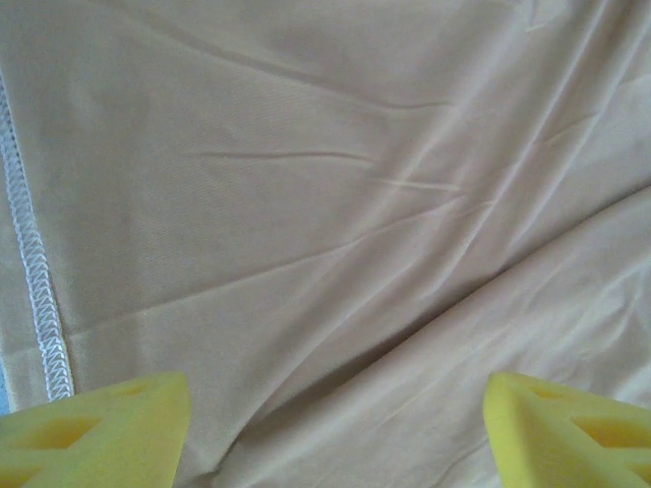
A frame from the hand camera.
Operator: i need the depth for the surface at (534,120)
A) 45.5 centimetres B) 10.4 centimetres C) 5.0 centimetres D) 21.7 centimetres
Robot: D
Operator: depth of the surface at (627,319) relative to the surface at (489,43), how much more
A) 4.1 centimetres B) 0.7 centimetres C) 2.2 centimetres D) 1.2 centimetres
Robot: A
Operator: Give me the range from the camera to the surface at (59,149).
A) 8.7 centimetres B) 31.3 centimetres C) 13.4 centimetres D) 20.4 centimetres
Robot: C
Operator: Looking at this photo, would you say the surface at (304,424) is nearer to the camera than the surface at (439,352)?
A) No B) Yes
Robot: B
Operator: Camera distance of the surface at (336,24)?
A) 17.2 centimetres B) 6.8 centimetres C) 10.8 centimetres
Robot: A
